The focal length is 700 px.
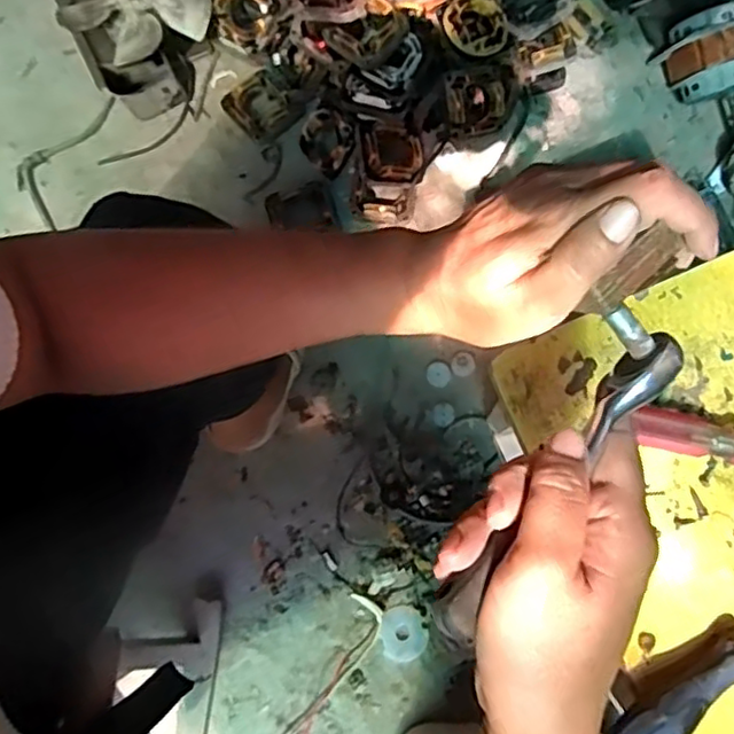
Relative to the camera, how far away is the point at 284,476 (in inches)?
34.15

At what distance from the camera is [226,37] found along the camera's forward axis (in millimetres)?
933

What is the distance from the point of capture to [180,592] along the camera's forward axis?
83.1cm

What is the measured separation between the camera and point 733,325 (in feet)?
1.35

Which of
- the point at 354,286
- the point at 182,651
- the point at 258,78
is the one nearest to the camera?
the point at 354,286

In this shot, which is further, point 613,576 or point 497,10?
point 497,10

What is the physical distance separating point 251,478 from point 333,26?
54.0 centimetres

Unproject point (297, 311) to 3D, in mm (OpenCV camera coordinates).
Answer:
(-33, -28, 348)

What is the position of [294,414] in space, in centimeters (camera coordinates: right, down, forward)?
(-8.6, 5.7, 88.0)

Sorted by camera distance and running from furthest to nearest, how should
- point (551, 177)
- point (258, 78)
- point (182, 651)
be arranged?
point (258, 78) → point (182, 651) → point (551, 177)

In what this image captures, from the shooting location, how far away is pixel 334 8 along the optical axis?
78.8 cm

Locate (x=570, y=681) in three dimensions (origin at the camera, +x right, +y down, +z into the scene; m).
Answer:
(0.070, 0.108, 0.240)

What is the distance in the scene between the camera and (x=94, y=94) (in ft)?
3.09

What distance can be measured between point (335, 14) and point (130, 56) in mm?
274

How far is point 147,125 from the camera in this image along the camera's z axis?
942mm

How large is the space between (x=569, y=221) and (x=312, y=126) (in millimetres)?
696

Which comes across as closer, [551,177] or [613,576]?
[613,576]

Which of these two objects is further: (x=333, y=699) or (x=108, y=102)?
(x=108, y=102)

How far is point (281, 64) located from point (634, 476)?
0.80 m

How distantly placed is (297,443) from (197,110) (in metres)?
0.46

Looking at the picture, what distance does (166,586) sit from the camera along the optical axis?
832 mm

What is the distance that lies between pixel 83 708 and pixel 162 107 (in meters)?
0.70

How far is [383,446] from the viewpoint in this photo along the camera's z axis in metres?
0.85
